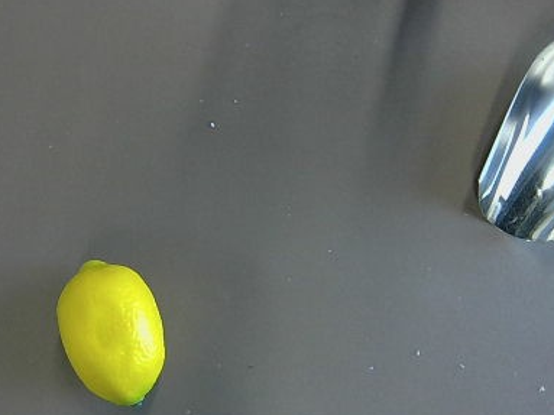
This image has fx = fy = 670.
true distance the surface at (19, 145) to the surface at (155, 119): 100 millimetres
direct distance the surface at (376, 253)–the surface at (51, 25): 286 millimetres
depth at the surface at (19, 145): 467 millimetres
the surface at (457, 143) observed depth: 471 millimetres
